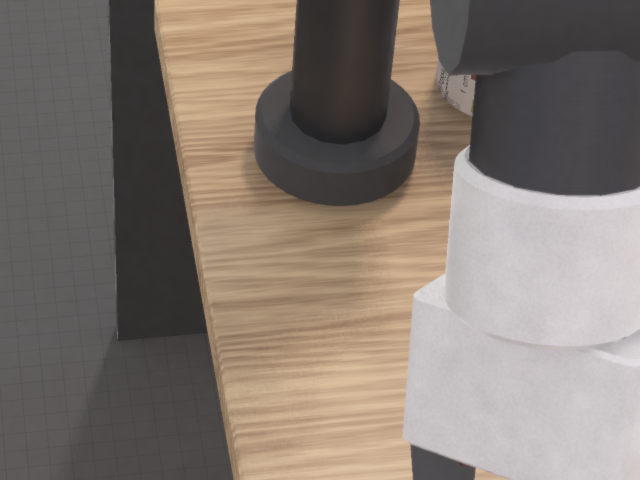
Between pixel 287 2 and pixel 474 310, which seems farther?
pixel 287 2

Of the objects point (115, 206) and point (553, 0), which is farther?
point (115, 206)

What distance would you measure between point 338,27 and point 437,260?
0.499ft

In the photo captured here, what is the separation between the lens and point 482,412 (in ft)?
2.028

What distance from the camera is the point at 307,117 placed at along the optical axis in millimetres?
1108

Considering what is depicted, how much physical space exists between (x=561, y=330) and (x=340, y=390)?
1.487 ft

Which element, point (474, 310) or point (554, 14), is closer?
point (554, 14)

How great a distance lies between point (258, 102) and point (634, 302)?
579 mm

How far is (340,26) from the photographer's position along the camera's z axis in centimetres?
105.1

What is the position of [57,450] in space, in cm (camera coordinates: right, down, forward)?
(-25.2, 20.2, 179.1)

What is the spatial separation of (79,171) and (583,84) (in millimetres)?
1549

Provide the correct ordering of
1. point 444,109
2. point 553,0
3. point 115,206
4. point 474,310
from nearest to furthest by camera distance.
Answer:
point 553,0, point 474,310, point 444,109, point 115,206

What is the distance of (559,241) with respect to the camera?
22.37 inches

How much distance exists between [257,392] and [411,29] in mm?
335

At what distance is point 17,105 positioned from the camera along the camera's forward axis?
7.001ft

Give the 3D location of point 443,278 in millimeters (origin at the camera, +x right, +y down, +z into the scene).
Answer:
(42, 13, 633)

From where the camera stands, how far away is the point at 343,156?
1.107m

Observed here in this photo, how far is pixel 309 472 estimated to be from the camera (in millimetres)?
984

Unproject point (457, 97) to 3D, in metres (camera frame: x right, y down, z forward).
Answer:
(0.087, -0.090, 1.181)

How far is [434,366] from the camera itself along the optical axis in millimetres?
624

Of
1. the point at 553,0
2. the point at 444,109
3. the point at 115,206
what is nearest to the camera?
the point at 553,0

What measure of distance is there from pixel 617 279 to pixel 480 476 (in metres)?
0.426

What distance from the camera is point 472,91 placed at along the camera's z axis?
1170 mm
